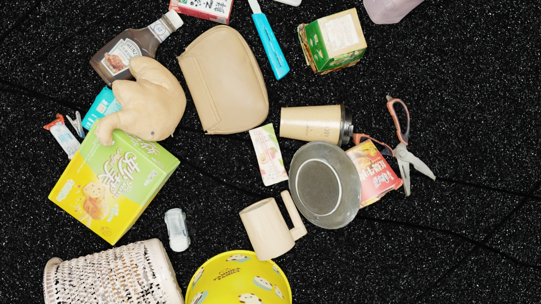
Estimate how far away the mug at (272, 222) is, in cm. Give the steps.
Edges: (261, 200), (286, 252)
Real size ≈ 12.0 cm
Apparent size = √((286 − 261)² + (252 − 200)²) = 58 px
Focal length ≈ 390 px
Distance = focal length × real size / apparent size = 390 × 12.0 / 58 = 80.7 cm
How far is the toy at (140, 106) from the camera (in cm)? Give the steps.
Edges: (99, 121), (180, 121)
Real size ≈ 14.7 cm
Apparent size = 180 − 99 = 81 px
Distance = focal length × real size / apparent size = 390 × 14.7 / 81 = 70.8 cm
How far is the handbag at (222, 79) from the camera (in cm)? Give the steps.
Edges: (207, 30), (245, 131)
Real size ≈ 21.5 cm
Apparent size = √((245 − 207)² + (131 − 30)²) = 108 px
Distance = focal length × real size / apparent size = 390 × 21.5 / 108 = 77.6 cm
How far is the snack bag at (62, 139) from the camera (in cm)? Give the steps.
Edges: (45, 125), (72, 158)
Real size ≈ 8.6 cm
Apparent size = √((72 − 45)² + (158 − 125)²) = 43 px
Distance = focal length × real size / apparent size = 390 × 8.6 / 43 = 78.0 cm
